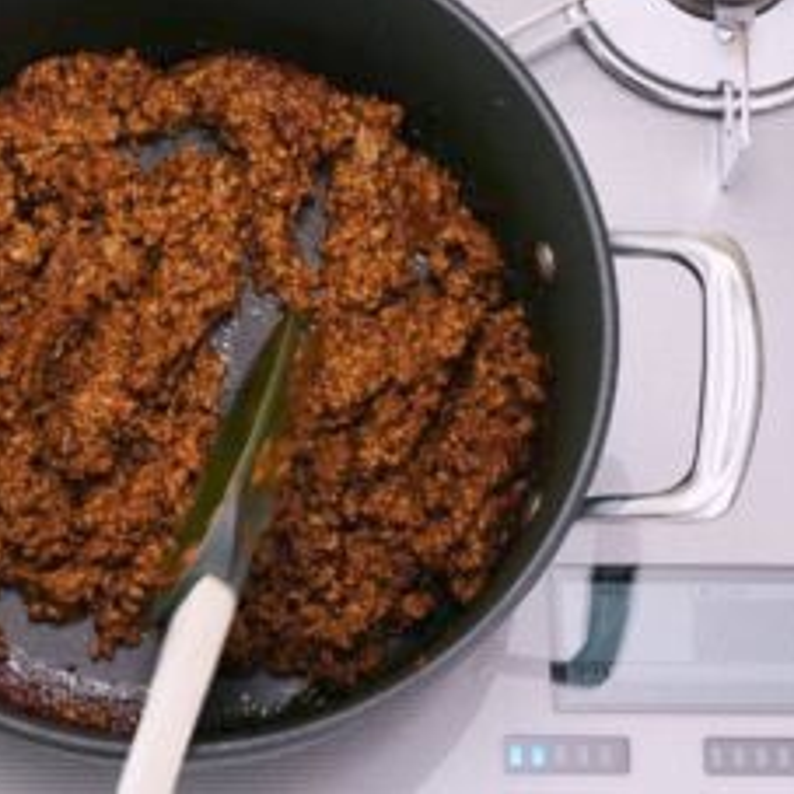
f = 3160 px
Along the viewing direction, how far away is the pot rim? Its depth is about 36.1 in.
How far off is the pot handle at pixel (x=718, y=379) from whoever took this picture? I'd say 38.5 in.
The stove display screen is how far from the camera? I'd say 40.3 in.
What distance is the cooked ground beef from the camera at? It's roughly 39.6 in from the lens.
What depth would a depth sensor at the camera report for pixel (x=47, y=564)? Depth: 39.6 in.
depth from camera for pixel (x=22, y=117) Estimated at 41.0 in.
How far does pixel (x=180, y=383) lie from the point of view of this shot? The depth is 40.0 in.
depth of pixel (x=75, y=659) I'd say 40.4 in.
